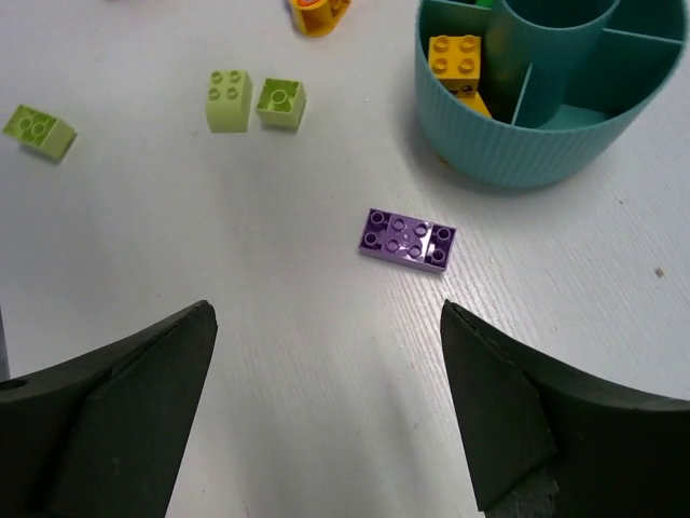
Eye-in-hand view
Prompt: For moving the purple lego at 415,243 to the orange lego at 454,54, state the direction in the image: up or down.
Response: up

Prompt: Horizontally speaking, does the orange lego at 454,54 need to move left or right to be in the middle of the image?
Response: left

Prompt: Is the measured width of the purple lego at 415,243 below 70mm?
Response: yes

